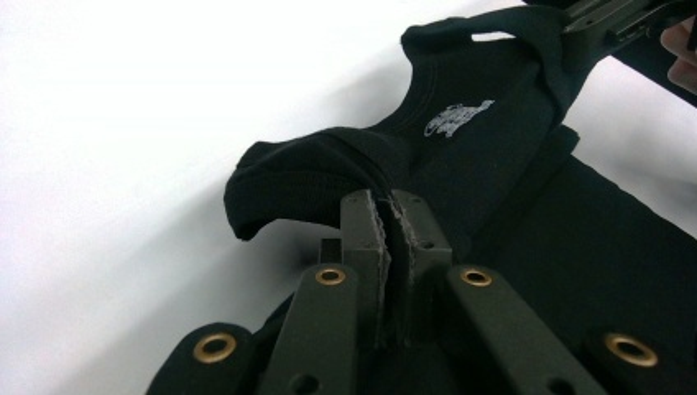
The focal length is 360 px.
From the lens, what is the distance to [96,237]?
180 millimetres

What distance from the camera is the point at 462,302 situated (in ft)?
0.214

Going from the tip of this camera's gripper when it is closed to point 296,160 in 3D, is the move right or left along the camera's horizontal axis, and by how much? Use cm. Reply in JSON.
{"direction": "left", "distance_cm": 2.8}

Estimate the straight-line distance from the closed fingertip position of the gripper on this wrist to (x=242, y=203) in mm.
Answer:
55

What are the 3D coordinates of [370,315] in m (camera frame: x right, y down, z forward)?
(0.005, 0.026, 0.081)

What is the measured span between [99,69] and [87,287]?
152 mm

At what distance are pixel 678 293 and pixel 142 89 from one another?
39.9 centimetres

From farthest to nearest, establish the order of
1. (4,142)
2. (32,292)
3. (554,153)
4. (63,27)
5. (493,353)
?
(554,153) > (63,27) > (4,142) > (32,292) > (493,353)

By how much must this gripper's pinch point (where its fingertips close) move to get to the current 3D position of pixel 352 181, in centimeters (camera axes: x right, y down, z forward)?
(-0.8, -1.3, 1.0)

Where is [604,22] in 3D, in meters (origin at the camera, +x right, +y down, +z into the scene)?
(0.119, -0.082, 0.165)

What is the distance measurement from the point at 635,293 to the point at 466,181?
18.0 cm

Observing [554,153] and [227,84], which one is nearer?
[227,84]

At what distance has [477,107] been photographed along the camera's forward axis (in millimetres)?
174

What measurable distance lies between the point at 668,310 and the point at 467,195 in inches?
7.83

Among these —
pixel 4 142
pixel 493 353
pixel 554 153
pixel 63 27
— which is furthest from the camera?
pixel 554 153

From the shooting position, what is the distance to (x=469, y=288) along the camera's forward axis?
0.068 meters

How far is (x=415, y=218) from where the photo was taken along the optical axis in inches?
3.70

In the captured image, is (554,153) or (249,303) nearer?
(249,303)

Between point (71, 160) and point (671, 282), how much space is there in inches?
15.86

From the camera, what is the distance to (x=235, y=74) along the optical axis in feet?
0.871

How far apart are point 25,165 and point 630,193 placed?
0.432 meters

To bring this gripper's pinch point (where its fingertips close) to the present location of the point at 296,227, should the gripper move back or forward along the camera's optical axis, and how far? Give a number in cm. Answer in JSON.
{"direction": "forward", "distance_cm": 9.5}

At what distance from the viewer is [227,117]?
0.242 m

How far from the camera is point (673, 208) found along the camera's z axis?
0.307 meters

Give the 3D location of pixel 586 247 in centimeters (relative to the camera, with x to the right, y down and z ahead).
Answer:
(17.0, 3.6, 25.4)

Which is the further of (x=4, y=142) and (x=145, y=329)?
(x=4, y=142)

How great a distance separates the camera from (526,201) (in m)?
0.263
